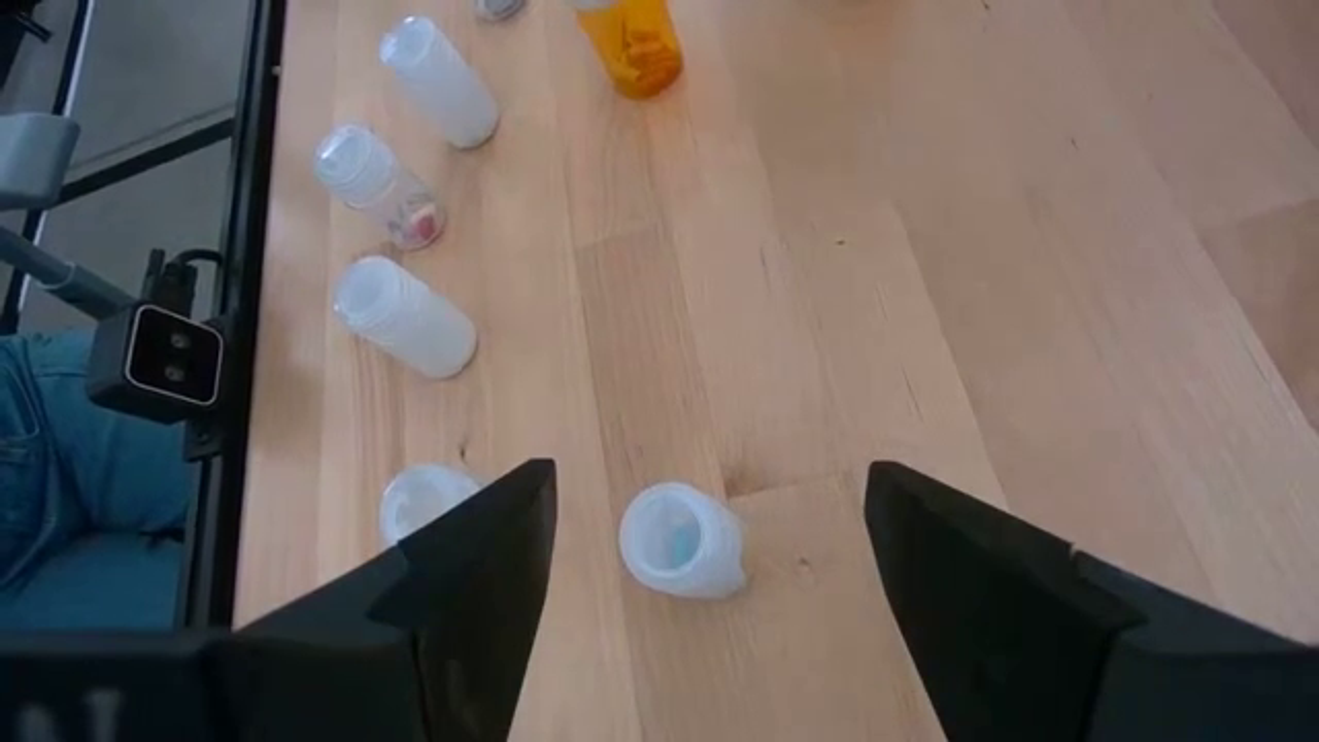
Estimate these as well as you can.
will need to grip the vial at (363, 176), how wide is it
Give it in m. 0.028 metres, roughly.
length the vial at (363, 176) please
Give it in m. around 0.067 metres
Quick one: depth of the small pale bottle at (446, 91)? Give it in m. Depth: 0.328 metres.
